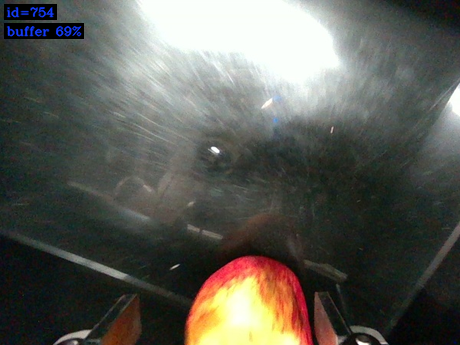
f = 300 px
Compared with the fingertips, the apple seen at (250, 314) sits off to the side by 12 millimeters to the right.
